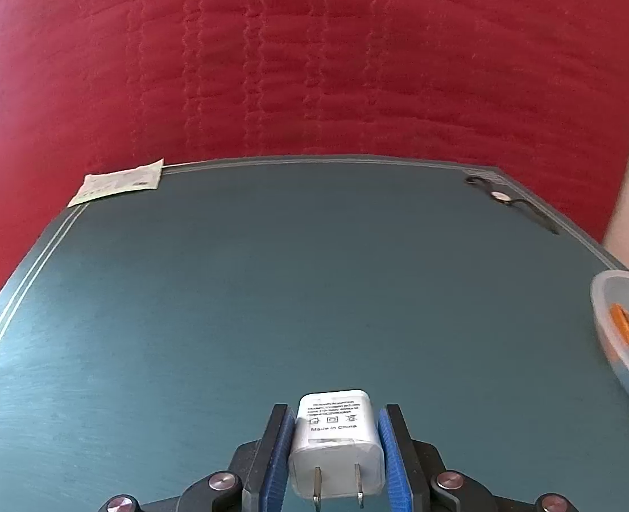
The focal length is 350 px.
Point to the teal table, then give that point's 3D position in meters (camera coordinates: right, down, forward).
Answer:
[223, 293], at (-0.070, 0.027, 0.263)

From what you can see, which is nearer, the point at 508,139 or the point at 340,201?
the point at 340,201

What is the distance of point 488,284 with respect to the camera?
0.949 ft

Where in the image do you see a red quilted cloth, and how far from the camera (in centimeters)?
(310, 37), 49.9 centimeters

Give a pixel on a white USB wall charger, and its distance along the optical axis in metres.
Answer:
[336,449], 0.089 metres

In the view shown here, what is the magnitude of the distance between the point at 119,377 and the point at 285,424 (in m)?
0.148

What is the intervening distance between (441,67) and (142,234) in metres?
0.548

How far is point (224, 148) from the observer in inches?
22.25

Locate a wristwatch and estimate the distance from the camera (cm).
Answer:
(502, 197), 47.4 cm

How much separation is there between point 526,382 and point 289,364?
0.159 meters

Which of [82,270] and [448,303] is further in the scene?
[82,270]

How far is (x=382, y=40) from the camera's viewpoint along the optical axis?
0.511 m

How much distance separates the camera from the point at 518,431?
0.161m

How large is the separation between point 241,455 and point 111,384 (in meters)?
0.148

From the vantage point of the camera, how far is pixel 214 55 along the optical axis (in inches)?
19.29

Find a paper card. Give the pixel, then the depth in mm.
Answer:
[119,185], 458 mm

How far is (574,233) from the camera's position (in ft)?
1.388

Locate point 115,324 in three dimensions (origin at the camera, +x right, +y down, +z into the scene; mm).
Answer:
(-149, 44, 229)

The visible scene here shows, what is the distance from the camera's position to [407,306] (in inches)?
10.10

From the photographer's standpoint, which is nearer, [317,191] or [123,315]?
[123,315]

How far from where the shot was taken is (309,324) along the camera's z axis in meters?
0.236

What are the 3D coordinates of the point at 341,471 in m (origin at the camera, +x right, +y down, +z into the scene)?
(0.007, 0.063, 0.089)
